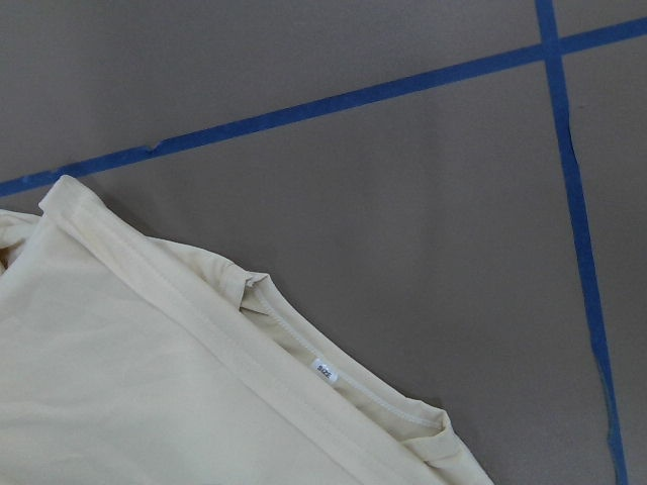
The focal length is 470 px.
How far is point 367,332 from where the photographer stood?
0.319 m

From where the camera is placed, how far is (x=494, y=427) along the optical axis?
318 millimetres

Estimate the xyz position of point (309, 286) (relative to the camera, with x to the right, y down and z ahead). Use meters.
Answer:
(-0.010, 0.031, 0.318)

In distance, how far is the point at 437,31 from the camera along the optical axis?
28.9 centimetres

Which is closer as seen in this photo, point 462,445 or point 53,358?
point 462,445

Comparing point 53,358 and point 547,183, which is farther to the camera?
point 53,358

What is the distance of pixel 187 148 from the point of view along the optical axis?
312 mm

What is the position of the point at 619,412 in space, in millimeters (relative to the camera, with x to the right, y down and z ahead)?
(194, 113, 306)

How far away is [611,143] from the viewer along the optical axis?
287 mm

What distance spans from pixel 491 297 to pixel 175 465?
25.5cm

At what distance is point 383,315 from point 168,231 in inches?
6.24

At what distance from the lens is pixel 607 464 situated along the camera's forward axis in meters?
0.312

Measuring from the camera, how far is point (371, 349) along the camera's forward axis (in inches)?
12.60

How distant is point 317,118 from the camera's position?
301mm

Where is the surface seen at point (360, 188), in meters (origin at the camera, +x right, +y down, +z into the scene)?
(0.023, -0.034, 0.305)

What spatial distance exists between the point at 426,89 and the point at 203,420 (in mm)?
273

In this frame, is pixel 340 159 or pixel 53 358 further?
pixel 53 358

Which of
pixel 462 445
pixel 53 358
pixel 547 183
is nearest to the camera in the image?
pixel 547 183

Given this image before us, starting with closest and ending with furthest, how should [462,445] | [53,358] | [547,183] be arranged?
[547,183], [462,445], [53,358]

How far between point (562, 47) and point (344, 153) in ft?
0.480

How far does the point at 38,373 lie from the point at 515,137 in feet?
1.220

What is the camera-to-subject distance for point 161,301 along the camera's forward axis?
0.323m

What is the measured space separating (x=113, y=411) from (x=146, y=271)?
0.111 m
